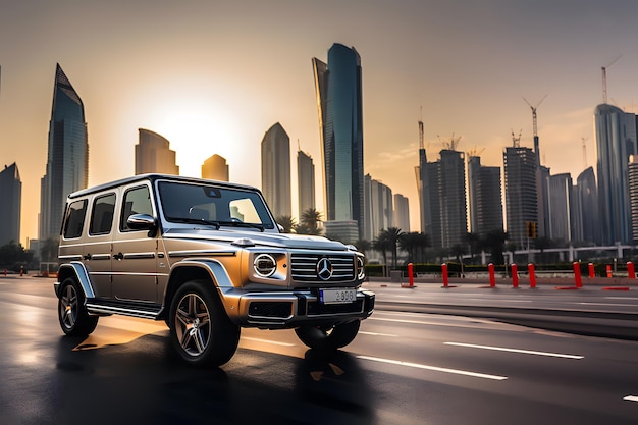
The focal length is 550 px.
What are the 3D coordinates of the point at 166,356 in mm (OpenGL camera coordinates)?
(-1964, -1852, -7133)

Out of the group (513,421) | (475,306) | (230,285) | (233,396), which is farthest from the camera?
(475,306)

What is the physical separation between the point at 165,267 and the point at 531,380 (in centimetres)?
426

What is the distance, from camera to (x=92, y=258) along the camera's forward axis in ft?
27.2

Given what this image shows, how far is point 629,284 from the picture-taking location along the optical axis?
81.8ft

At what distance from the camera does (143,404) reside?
185 inches

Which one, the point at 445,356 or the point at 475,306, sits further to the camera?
the point at 475,306

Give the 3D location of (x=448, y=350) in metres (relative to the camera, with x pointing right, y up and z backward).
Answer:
(1.75, -1.85, -7.45)

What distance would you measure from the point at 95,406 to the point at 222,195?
146 inches

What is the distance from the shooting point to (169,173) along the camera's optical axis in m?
7.89

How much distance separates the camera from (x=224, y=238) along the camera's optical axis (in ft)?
20.1

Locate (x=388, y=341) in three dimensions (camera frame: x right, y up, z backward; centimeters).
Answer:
(104, -193, -826)

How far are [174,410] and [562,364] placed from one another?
446 centimetres

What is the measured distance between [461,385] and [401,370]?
2.94 feet

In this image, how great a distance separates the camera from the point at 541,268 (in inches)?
2200

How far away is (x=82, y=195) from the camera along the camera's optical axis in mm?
9047

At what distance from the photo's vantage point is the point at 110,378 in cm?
577

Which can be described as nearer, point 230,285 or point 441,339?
point 230,285

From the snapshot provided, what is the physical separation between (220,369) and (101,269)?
2934 millimetres

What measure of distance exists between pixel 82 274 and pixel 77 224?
0.99 m

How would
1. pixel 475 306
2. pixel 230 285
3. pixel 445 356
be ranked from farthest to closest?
pixel 475 306 > pixel 445 356 > pixel 230 285

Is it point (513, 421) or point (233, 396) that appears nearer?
point (513, 421)

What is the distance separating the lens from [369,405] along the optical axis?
4637 millimetres
